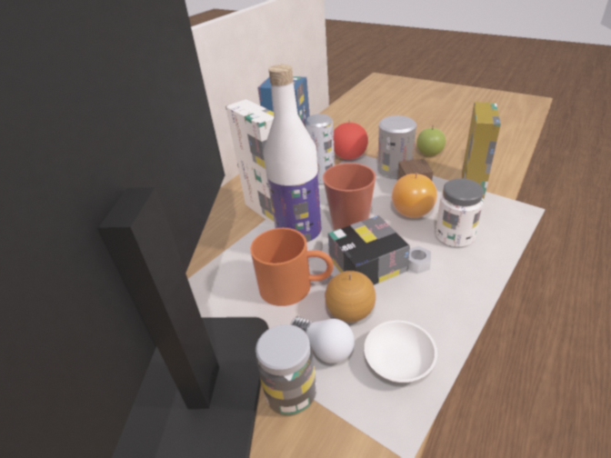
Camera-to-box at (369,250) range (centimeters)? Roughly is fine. 62 cm
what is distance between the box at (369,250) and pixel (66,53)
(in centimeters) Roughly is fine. 44 cm
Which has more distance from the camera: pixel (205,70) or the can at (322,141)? Pixel (205,70)
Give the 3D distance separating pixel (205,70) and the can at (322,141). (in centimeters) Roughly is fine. 39 cm
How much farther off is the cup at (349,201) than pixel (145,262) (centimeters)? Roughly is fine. 31 cm
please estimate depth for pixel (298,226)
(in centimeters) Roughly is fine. 65 cm
